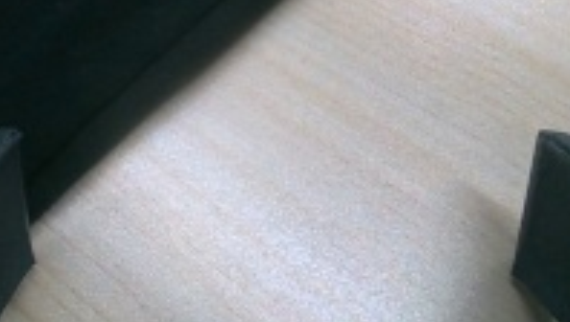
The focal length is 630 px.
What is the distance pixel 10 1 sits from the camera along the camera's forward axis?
0.400 ft

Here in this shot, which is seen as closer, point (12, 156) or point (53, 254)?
point (12, 156)

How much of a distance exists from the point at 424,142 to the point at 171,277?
0.05 metres

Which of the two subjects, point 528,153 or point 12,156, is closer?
point 12,156

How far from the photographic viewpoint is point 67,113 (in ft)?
0.37

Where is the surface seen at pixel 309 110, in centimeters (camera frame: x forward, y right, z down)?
(12.1, 0.4, -1.0)

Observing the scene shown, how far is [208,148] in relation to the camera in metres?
0.12

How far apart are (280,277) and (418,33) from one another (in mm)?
58

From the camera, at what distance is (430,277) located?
0.364ft

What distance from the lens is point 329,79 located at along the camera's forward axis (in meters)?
0.12

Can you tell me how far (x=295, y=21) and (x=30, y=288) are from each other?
7.3 cm

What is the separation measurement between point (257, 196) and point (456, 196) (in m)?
0.04

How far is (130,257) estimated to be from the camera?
0.350 ft

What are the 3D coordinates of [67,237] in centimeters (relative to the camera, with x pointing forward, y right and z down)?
(10.7, -3.8, 1.3)

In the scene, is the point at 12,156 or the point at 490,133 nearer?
the point at 12,156

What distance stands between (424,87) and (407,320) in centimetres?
4.5

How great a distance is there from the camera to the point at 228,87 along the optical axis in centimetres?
12.1

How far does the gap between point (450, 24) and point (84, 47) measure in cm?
7.5

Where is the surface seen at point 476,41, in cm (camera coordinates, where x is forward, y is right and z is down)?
(13.1, 3.9, -2.5)

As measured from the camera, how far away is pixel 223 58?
124mm

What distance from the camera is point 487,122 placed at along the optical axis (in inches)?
4.89
